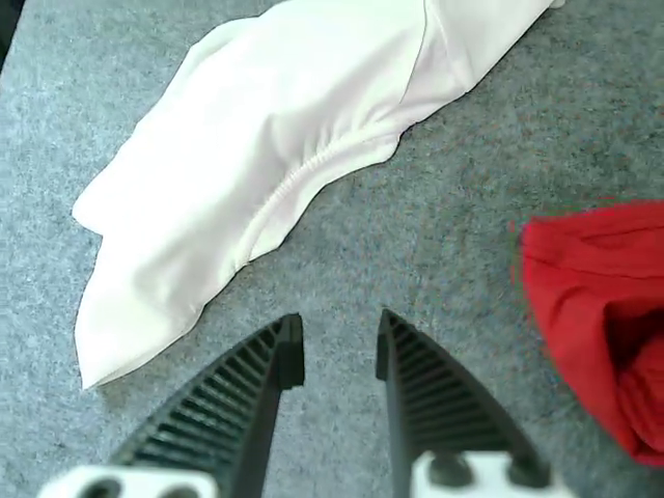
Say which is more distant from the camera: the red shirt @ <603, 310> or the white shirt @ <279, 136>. white shirt
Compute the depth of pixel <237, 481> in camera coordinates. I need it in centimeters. 7.8
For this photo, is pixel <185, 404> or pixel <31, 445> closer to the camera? pixel <185, 404>
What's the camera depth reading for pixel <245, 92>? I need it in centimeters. 28.0
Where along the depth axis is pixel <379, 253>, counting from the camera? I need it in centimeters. 30.6
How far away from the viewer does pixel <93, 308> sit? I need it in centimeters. 28.7
